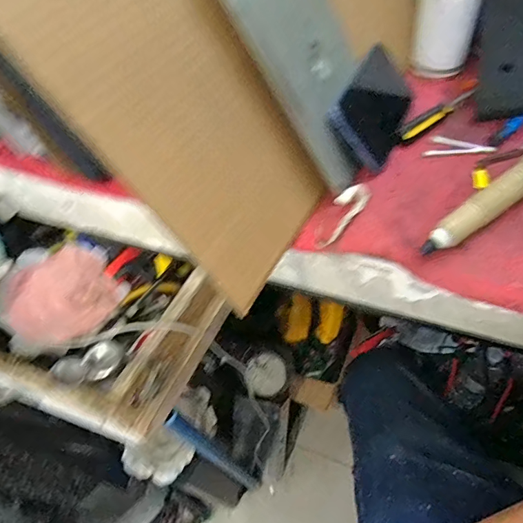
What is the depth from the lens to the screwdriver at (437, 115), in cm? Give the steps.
Opposite edges: (399, 139), (476, 86)
Real size across the line of sight ≈ 10.4 cm
Size in the image = sqrt((476 - 399)^2 + (139 - 86)^2) = 93 px
Focal length ≈ 430 px
Distance = focal length * real size / size in the image = 430 * 10.4 / 93 = 48.1 cm
